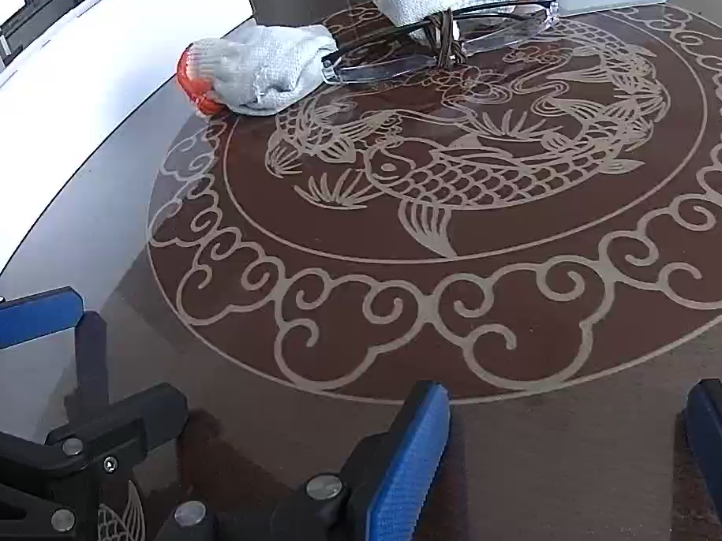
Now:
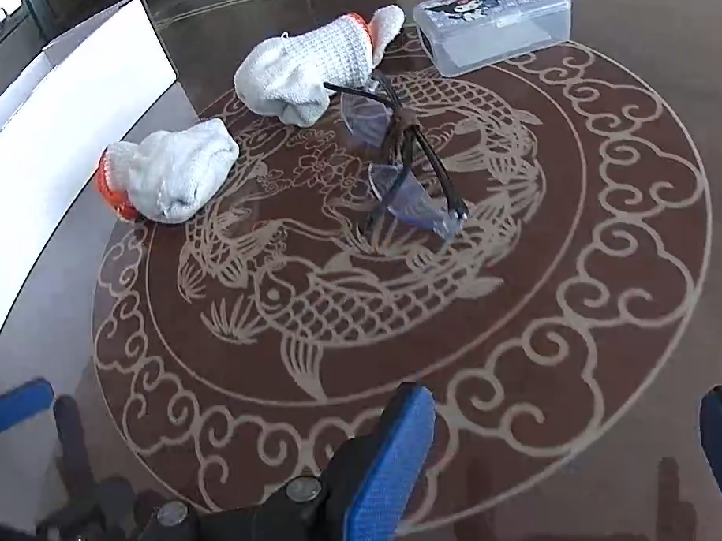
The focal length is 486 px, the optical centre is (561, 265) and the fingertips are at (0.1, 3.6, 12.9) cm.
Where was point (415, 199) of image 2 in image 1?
[543, 98]
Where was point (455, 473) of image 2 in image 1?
[612, 325]
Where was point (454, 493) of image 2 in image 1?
[607, 346]
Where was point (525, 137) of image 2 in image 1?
[643, 63]
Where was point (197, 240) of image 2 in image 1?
[291, 127]
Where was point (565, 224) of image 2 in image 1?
[695, 127]
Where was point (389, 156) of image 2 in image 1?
[513, 66]
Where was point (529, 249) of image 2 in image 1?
[664, 142]
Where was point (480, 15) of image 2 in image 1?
out of view
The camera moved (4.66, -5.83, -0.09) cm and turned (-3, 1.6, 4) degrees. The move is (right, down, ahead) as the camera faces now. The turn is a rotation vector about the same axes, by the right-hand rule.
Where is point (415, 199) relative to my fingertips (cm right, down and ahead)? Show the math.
Same point in image 1: (543, 98)
Lens distortion: small
Without the rotation = (543, 98) rotated by (3, -1.6, -4) degrees = (516, 71)
Shift in y = 71 - 199 = -128 px
Pixels from centre = 71 - 265 = -194 px
Depth = (focal length * move down - pixels from centre * move ahead) / shift = (486 * (-5.83) - (-194) * (-0.09)) / (-128) = (-2833.38 - 17.46) / (-128) = -2850.84 / (-128) = 22.3 cm
Right of the camera ≈ -7.0 cm
Down from the camera ≈ -3.1 cm
From the fingertips = (right, down, depth) - fingertips = (-7.0, -3.1, 22.3) - (0.1, 3.6, 12.9) = (-7.1, -6.7, 9.4) cm
Would the fingertips close on that exact spot? no
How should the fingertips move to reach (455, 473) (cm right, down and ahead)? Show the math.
Same point in image 1: (612, 325)
Lens distortion: too large to triangulate
Estimated depth ≈ 14.5 cm
Right of the camera ≈ -3.4 cm
Down from the camera ≈ 6.7 cm
From the fingertips = (right, down, depth) - fingertips = (-3.4, 6.7, 14.5) - (0.1, 3.6, 12.9) = (-3.5, 3.1, 1.6) cm
Would the fingertips close on that exact spot? no
